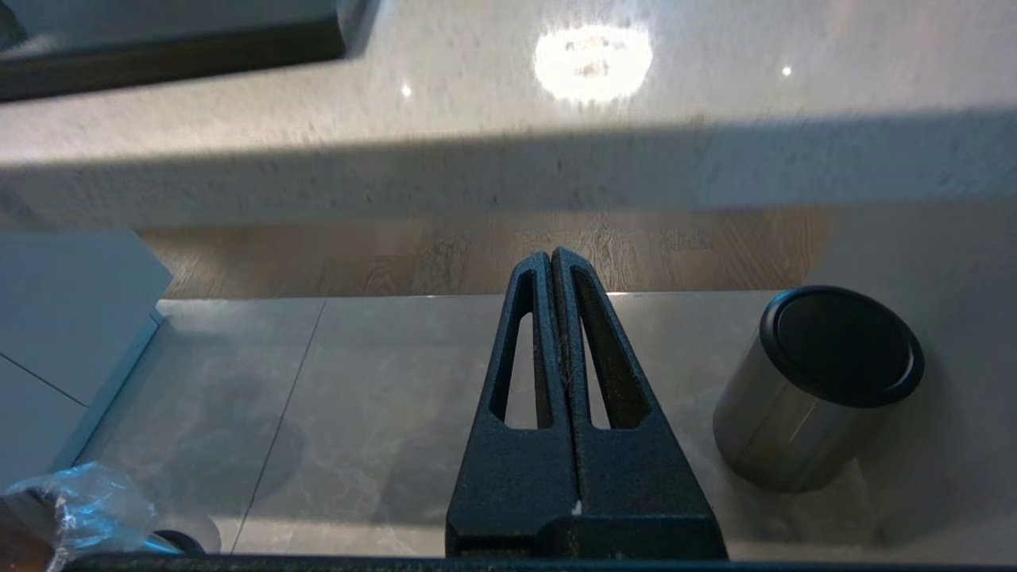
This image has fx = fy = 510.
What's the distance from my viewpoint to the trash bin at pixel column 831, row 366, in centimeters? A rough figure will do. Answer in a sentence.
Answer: The trash bin at pixel column 831, row 366 sits 64cm from the camera.
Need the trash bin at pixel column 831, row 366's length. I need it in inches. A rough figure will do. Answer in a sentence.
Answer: The longest visible dimension of the trash bin at pixel column 831, row 366 is 13in.
